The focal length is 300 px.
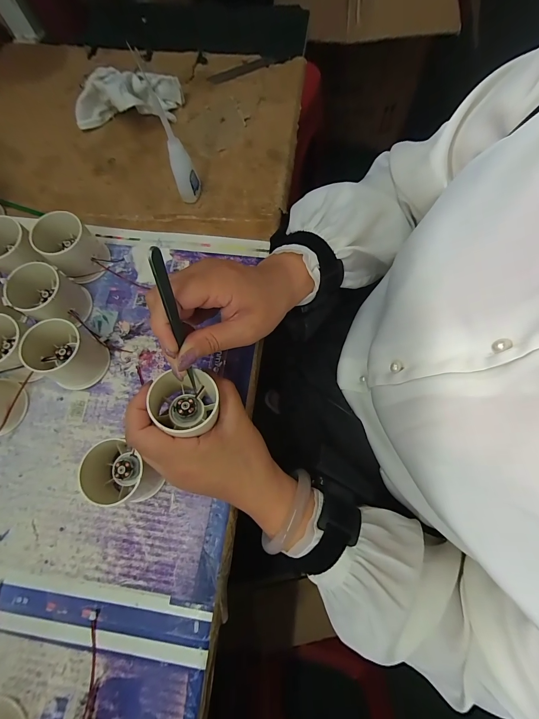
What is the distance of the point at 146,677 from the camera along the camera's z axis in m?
0.239

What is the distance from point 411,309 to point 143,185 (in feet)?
1.150

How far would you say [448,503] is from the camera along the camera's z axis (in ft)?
0.593

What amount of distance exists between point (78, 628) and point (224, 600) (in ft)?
0.394

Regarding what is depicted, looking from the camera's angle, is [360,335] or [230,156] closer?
[360,335]

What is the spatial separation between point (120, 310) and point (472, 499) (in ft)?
1.130

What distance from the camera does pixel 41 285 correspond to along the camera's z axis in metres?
0.314

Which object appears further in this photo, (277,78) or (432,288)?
(277,78)

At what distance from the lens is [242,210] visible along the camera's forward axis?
0.354 meters

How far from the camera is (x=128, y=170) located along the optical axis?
383 millimetres

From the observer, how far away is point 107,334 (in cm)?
31.9

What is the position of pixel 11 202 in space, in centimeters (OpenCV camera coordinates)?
(-31.1, -19.0, 36.4)

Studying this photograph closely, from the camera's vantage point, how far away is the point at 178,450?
21.4 centimetres

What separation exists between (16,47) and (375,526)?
2.513 ft

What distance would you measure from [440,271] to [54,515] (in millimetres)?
380

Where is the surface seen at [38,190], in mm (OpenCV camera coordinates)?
(-285, -209, 371)

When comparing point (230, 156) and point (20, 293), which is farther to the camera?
point (230, 156)

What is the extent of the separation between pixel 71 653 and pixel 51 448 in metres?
0.167

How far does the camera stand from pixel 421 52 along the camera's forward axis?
1049mm

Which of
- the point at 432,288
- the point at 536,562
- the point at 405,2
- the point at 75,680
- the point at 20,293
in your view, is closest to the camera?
the point at 536,562

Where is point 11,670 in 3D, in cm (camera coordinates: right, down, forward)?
(-20.8, 25.1, 24.3)

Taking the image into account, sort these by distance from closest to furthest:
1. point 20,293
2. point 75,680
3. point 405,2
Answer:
point 75,680 → point 20,293 → point 405,2

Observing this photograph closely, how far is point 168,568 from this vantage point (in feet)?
0.854
